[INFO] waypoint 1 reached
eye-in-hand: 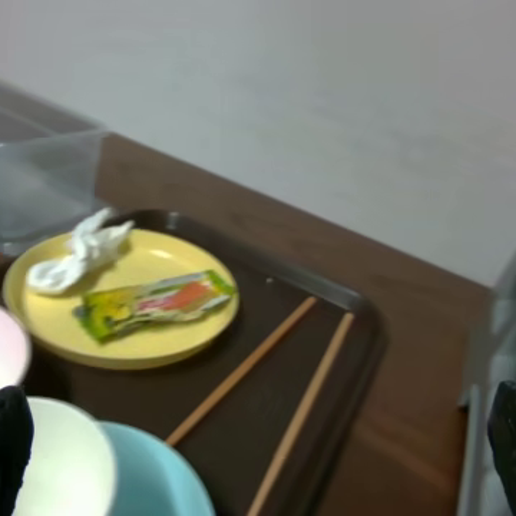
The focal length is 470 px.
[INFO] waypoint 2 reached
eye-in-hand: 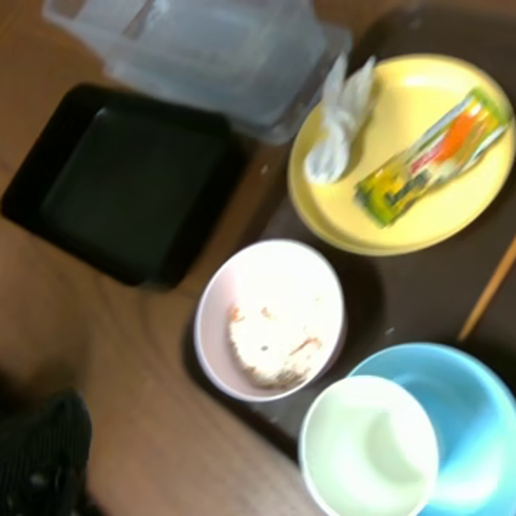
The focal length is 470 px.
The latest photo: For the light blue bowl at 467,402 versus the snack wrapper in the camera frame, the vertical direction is down.
